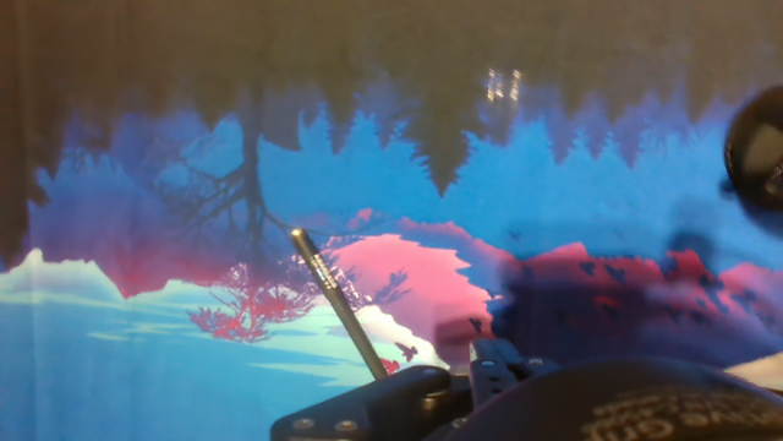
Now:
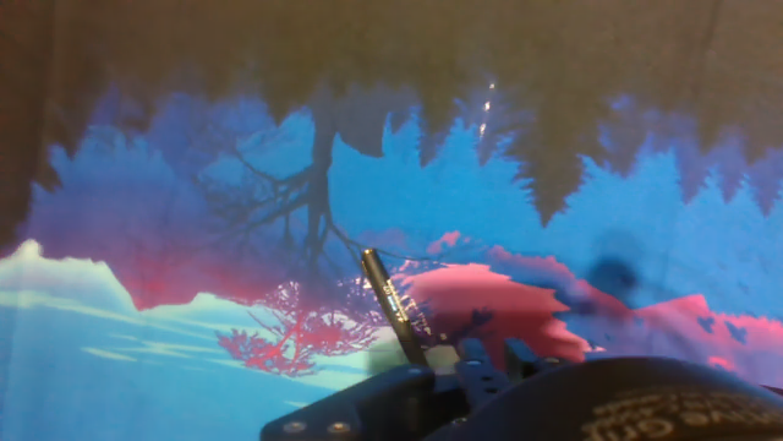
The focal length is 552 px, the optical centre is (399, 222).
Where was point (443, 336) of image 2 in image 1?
[368, 298]
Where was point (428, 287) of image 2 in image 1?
[352, 257]
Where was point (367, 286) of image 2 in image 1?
[301, 261]
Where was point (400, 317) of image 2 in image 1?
[328, 285]
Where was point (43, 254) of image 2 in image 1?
[45, 259]
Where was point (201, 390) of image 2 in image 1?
[181, 358]
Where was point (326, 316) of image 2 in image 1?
[271, 290]
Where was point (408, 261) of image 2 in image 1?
[332, 237]
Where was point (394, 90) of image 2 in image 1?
[303, 91]
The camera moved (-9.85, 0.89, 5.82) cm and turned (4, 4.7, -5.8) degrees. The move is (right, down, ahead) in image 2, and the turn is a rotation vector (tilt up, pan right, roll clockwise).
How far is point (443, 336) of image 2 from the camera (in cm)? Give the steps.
Match in image 1: (368, 298)
Lens distortion: small
With the camera's turn undone = (368, 298) rotated by (-4, -4.7, 5.8) degrees = (312, 333)
Shift in x = 312 - 443 = -131 px
Pixels from centre = 312 - 399 = -87 px
Depth = (focal length * move right - pixels from centre * move ahead) / shift = (552 * (-9.85) - (-87) * 5.82) / (-131) = (-5437.2 - (-506.34)) / (-131) = -4930.86 / (-131) = 37.6 cm
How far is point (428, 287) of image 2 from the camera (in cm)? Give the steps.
Match in image 1: (352, 257)
Lens distortion: small
With the camera's turn undone = (352, 257) rotated by (-4, -4.7, 5.8) degrees = (300, 289)
Shift in x = 300 - 428 = -128 px
Pixels from centre = 300 - 399 = -99 px
Depth = (focal length * move right - pixels from centre * move ahead) / shift = (552 * (-9.85) - (-99) * 5.82) / (-128) = (-5437.2 - (-576.18)) / (-128) = -4861.02 / (-128) = 38.0 cm
